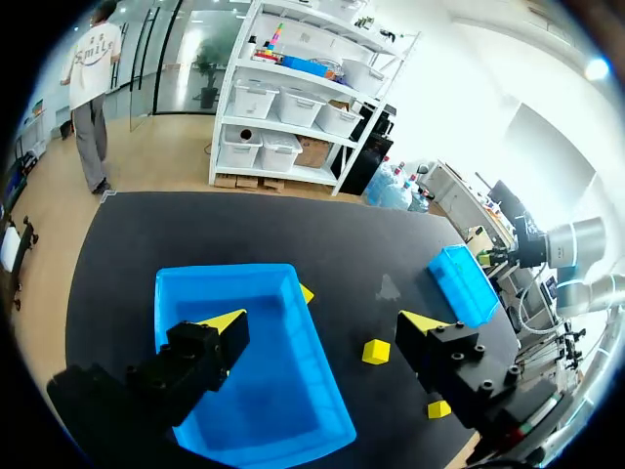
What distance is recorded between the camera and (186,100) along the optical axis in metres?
1.83

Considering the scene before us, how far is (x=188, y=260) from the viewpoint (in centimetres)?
26.4

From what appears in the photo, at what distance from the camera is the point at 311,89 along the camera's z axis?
1420mm

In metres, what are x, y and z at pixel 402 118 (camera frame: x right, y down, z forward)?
(0.986, -1.463, 2.060)

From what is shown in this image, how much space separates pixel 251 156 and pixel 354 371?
4.771ft

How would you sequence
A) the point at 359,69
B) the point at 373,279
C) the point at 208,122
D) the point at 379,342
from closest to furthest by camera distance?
the point at 379,342, the point at 373,279, the point at 359,69, the point at 208,122

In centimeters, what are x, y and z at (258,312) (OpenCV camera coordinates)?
(-8.7, 10.1, 26.0)

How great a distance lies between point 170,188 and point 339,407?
1.63 meters

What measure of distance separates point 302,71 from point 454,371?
1.45 m

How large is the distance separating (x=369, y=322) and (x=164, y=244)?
0.36 meters

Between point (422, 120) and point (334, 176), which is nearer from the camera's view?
point (334, 176)

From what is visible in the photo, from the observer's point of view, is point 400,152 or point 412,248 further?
point 400,152

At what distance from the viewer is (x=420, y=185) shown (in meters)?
2.10

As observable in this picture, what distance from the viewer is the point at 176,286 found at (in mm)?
196

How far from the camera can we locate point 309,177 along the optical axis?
1.66m

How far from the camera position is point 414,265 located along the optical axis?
480 mm

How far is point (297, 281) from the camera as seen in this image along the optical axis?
0.799 feet

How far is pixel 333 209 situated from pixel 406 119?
234.8cm

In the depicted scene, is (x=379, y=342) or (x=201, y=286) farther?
(x=379, y=342)

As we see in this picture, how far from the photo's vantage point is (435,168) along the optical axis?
107.33 inches

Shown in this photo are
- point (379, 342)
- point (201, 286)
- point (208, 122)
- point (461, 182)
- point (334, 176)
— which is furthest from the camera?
point (461, 182)

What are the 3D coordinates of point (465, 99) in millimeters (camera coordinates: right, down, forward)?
(2066, -2011, 1893)

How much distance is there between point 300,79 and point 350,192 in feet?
3.91
